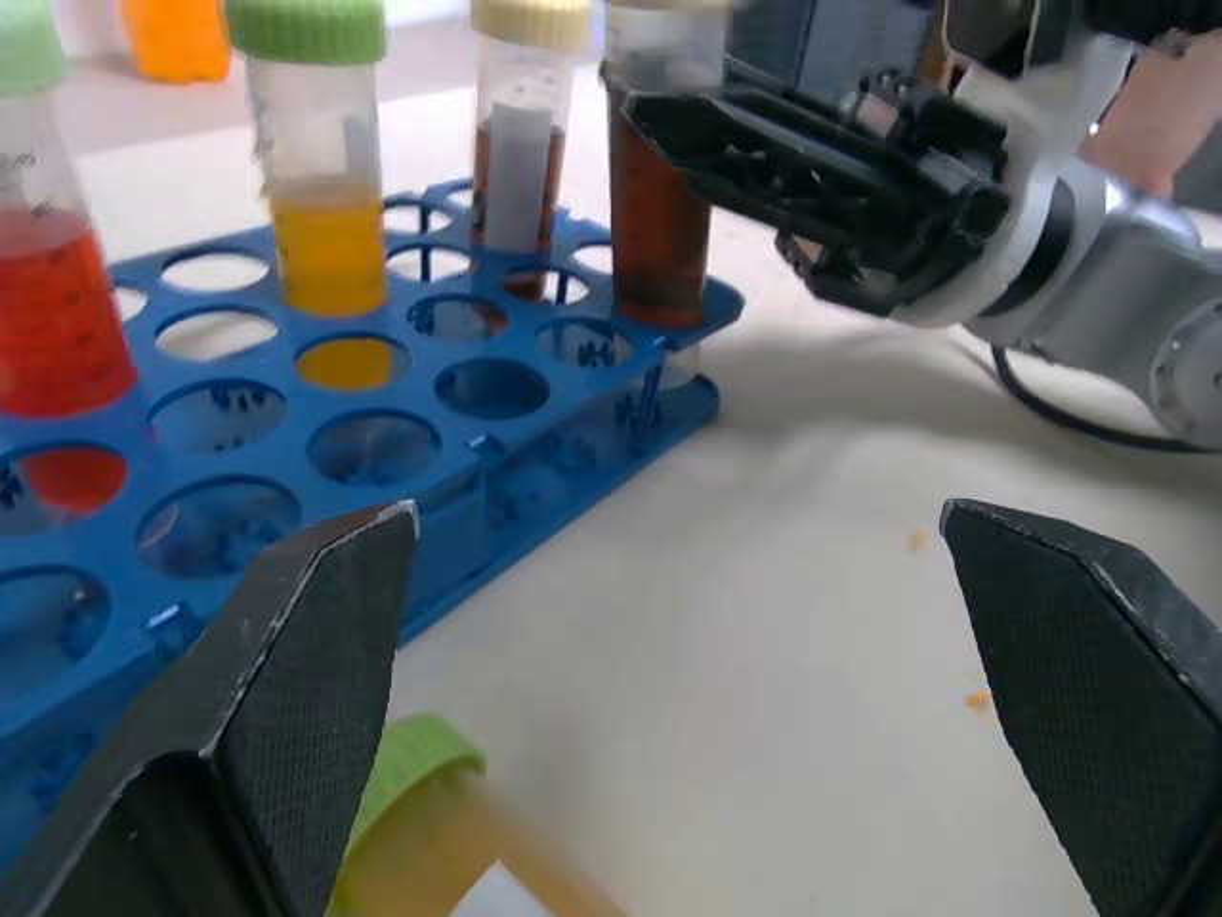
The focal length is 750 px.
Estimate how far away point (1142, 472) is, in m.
0.27
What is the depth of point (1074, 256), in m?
0.23
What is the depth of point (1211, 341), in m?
0.24
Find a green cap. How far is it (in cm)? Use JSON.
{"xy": [337, 33], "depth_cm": 16.6}
